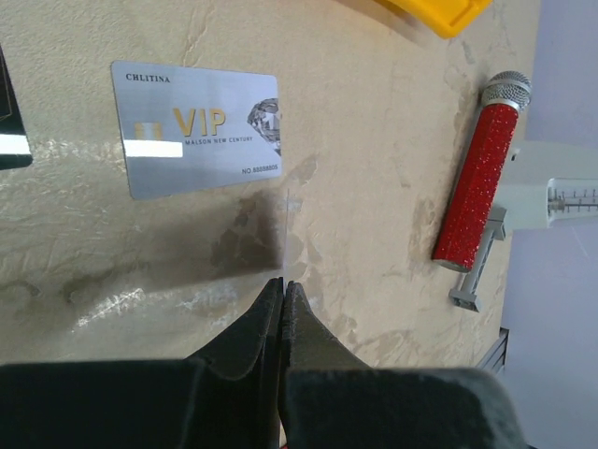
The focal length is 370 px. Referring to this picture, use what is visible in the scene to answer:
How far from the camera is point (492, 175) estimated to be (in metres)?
0.377

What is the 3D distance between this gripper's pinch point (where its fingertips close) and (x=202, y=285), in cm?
5.4

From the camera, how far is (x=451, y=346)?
0.479 metres

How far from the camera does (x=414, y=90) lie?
1.002ft

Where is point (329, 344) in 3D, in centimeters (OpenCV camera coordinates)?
(0.6, 2.7, 8.3)

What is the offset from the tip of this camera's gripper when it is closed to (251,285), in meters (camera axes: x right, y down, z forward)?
(-0.022, 0.008, 0.056)

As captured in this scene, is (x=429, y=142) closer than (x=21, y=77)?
No

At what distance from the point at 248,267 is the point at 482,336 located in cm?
52.4

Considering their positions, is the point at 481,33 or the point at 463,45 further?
the point at 481,33

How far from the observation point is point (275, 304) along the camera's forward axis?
0.112 m

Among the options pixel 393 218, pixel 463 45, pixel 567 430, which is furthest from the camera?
pixel 567 430

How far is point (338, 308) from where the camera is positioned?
27.0 cm

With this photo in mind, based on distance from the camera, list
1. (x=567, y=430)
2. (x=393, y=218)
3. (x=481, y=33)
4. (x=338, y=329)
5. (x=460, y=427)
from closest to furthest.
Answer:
(x=460, y=427), (x=338, y=329), (x=393, y=218), (x=481, y=33), (x=567, y=430)

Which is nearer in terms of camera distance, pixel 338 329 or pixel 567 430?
pixel 338 329

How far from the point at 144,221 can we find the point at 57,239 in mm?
32

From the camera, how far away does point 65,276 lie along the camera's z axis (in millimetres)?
135

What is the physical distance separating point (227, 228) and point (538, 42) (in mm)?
641

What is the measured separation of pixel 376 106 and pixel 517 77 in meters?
0.225

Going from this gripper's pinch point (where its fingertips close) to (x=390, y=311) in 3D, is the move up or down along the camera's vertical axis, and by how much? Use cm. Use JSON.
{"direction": "down", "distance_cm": 5.3}

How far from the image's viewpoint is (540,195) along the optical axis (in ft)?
1.464

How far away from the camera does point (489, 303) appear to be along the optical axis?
23.05 inches

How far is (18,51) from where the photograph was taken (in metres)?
0.117

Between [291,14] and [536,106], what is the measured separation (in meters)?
0.565

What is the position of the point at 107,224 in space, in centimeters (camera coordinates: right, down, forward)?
(-7.8, -0.1, 14.4)

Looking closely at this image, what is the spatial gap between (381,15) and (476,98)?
0.212m

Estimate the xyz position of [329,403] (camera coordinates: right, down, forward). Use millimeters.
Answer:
(2, 15, 30)

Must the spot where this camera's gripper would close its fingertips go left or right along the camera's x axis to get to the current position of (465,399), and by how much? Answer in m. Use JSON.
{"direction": "right", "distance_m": 0.022}
